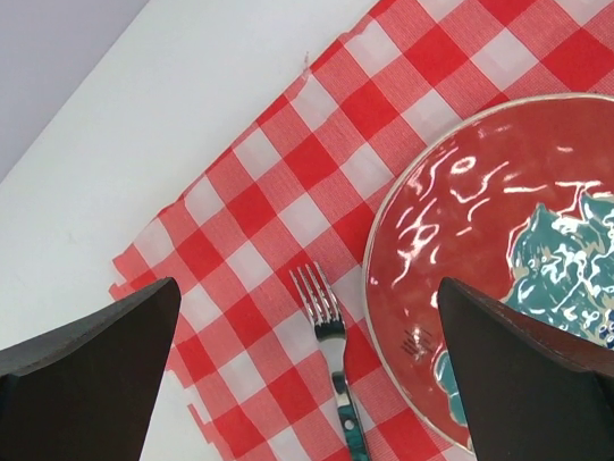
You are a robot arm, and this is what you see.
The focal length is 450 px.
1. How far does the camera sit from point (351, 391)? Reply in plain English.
Point (351, 391) lies at roughly 304 mm from the camera.
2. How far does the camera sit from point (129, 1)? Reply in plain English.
Point (129, 1) lies at roughly 395 mm from the camera.
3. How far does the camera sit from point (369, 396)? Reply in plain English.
Point (369, 396) lies at roughly 299 mm from the camera.
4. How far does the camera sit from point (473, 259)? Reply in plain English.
Point (473, 259) lies at roughly 274 mm from the camera.
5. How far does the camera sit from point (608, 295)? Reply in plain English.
Point (608, 295) lies at roughly 247 mm from the camera.
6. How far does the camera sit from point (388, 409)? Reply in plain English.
Point (388, 409) lies at roughly 293 mm from the camera.
